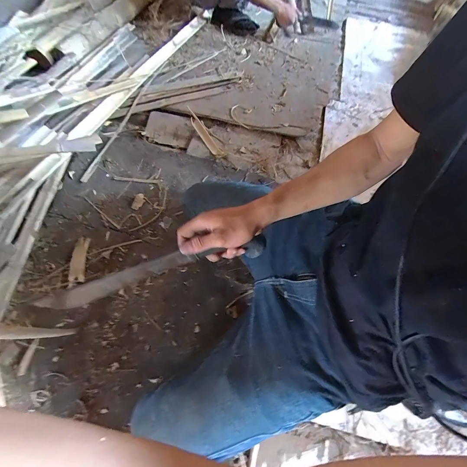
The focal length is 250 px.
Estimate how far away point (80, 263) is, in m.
0.705
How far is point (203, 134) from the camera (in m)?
0.932
